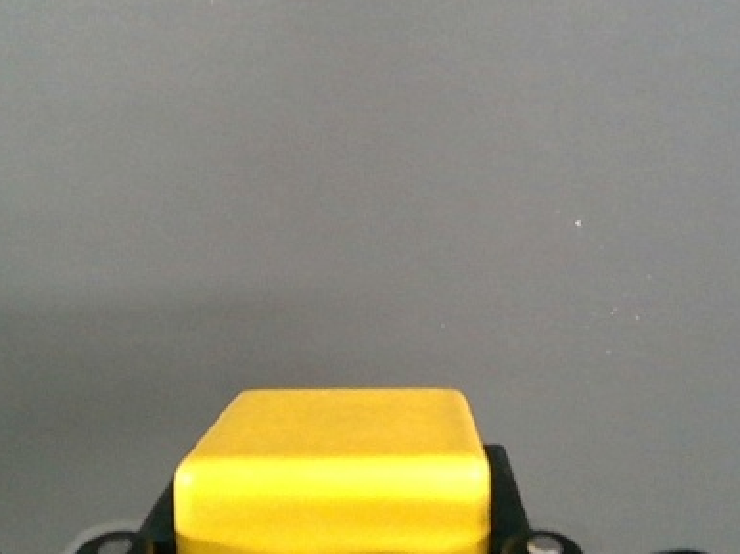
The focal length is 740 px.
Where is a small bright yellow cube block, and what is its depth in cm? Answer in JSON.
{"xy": [334, 507], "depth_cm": 11.3}
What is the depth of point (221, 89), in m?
0.53
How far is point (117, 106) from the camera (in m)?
0.54
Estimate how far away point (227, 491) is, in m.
0.11
